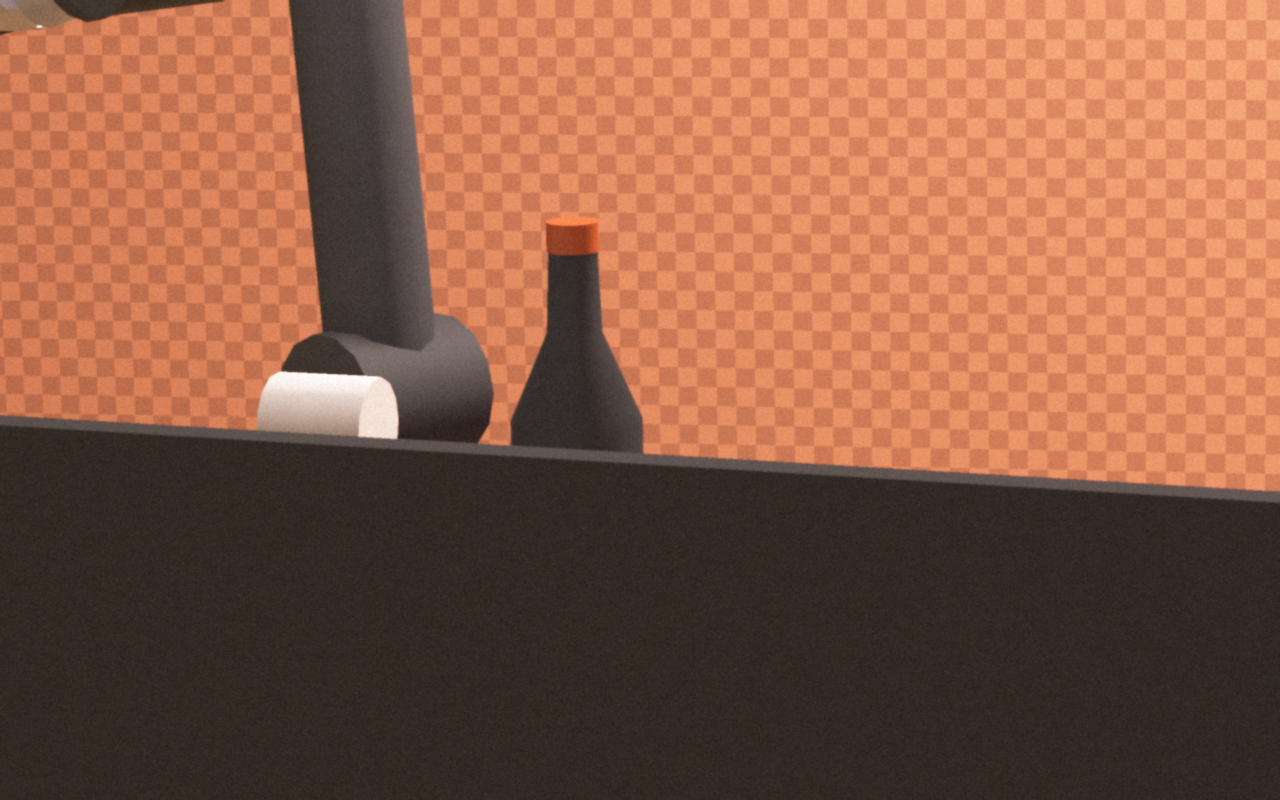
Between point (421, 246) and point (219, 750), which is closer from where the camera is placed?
point (219, 750)

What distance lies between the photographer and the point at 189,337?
5216 mm

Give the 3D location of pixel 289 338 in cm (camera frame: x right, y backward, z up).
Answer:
(-34.7, -519.7, 6.1)

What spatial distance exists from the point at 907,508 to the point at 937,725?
9.0cm

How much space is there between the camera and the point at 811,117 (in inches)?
199.05

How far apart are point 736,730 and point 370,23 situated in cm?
96.1

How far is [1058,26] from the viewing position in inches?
196.63

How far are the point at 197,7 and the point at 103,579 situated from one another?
9.646 feet

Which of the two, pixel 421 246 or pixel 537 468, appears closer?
pixel 537 468

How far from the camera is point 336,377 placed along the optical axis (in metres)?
2.747

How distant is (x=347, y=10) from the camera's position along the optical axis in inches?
119.09

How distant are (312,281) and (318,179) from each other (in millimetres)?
2137

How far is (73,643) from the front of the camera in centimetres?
226.3

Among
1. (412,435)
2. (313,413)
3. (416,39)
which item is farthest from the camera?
(416,39)

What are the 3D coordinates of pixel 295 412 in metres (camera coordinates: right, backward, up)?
(-0.179, -2.732, -0.007)

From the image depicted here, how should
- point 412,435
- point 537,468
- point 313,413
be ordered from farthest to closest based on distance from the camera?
point 412,435, point 313,413, point 537,468

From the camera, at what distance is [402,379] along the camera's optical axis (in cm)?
303.9

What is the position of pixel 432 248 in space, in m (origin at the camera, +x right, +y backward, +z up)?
(-0.204, -5.152, 0.149)

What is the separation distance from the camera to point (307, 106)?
119.88 inches

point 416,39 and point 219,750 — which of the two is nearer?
point 219,750

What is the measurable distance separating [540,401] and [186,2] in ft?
1.340

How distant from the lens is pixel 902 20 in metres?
5.021

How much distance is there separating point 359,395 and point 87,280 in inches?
99.76
